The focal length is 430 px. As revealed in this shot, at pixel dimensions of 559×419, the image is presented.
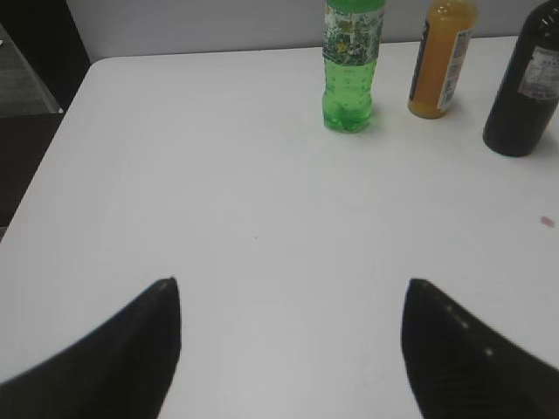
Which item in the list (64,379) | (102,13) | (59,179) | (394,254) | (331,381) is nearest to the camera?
(64,379)

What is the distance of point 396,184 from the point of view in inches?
18.57

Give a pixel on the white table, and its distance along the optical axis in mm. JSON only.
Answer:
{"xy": [218, 175], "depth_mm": 498}

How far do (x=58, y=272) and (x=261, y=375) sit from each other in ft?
0.737

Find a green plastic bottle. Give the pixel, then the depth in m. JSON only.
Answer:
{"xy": [351, 65], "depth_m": 0.473}

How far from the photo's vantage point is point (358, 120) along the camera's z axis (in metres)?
0.530

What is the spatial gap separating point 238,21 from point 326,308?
0.481 meters

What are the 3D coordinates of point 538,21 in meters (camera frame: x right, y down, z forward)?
(0.230, -0.158, 0.387)

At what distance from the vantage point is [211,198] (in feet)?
1.554

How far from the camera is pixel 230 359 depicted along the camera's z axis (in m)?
0.349

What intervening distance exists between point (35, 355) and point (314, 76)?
0.486 m

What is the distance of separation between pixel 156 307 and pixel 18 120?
1.001m

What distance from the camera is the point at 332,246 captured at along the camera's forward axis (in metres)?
0.419

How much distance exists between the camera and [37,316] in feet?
1.265

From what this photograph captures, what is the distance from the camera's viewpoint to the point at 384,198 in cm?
45.8

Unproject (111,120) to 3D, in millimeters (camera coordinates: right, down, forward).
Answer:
(-232, -105, 586)

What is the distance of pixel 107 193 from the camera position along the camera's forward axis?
488 millimetres

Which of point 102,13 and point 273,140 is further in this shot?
point 102,13

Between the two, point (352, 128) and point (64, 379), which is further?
point (352, 128)

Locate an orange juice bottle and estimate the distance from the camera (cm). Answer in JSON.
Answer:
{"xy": [444, 59], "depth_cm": 48.1}
